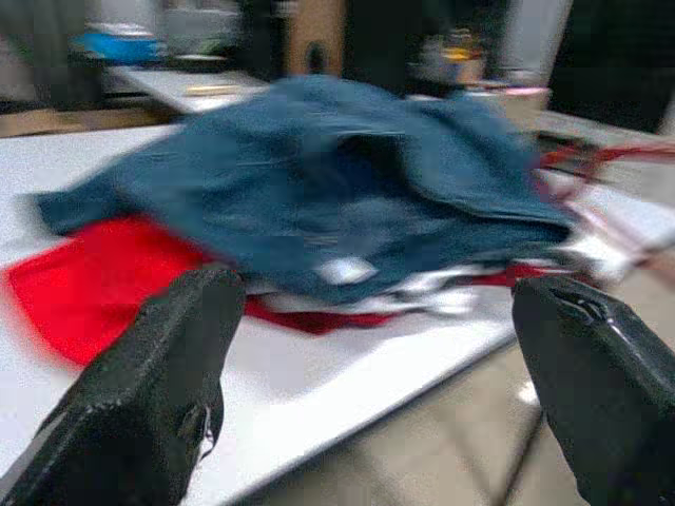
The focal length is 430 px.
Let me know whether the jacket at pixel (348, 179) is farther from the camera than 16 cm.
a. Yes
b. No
a. Yes
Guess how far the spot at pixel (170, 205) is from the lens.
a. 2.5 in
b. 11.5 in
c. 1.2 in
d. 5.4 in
b. 11.5 in
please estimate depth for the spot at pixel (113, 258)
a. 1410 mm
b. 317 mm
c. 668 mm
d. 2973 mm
b. 317 mm
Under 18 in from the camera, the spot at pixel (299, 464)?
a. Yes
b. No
a. Yes
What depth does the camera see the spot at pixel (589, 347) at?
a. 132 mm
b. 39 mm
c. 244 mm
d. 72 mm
d. 72 mm
